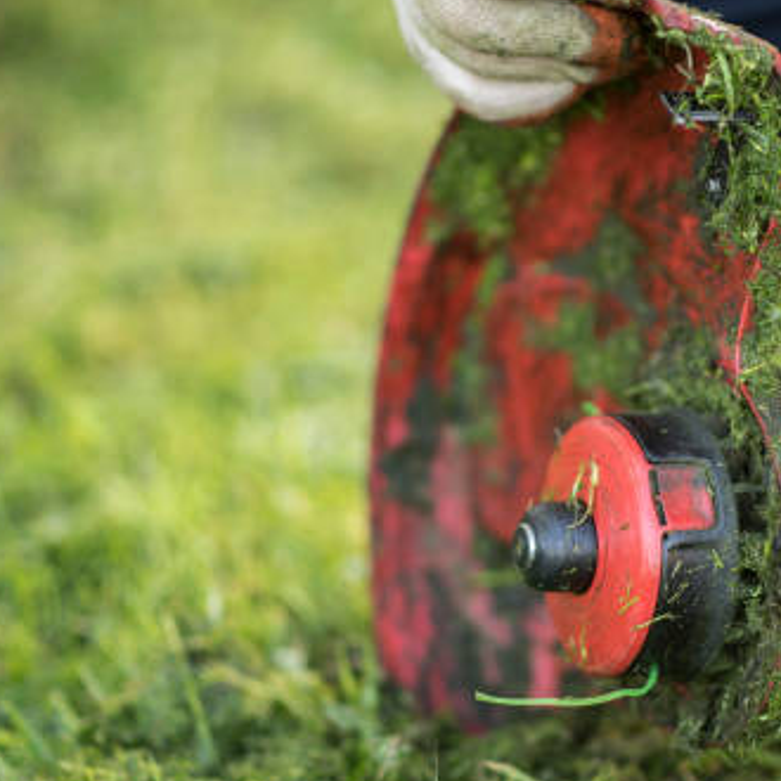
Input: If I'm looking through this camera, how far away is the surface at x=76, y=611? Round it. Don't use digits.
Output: Thirty-six inches.
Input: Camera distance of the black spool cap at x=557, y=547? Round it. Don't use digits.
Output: Twenty-five inches.
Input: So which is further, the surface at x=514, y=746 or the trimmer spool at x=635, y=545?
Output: The surface at x=514, y=746.
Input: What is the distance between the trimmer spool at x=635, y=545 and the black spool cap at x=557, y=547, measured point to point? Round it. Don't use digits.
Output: One inch.
